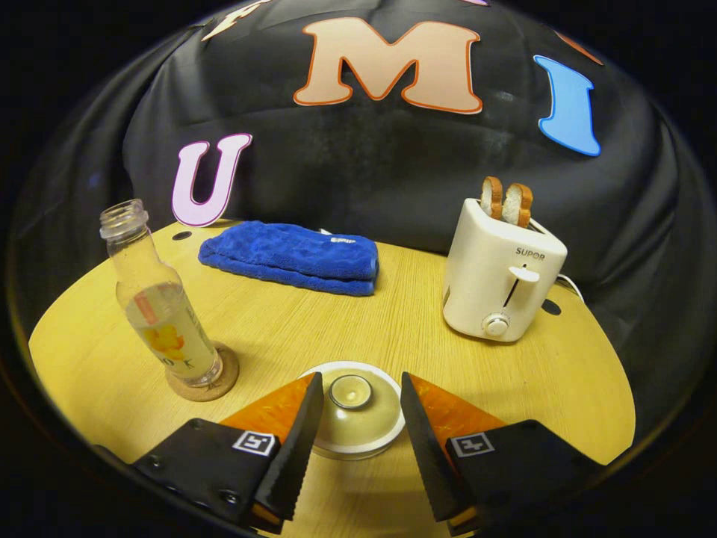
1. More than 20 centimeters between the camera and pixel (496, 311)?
yes
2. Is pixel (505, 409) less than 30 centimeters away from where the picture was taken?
yes
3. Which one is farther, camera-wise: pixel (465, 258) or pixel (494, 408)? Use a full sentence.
When pixel (465, 258) and pixel (494, 408) are compared by camera distance, the farther is pixel (465, 258).
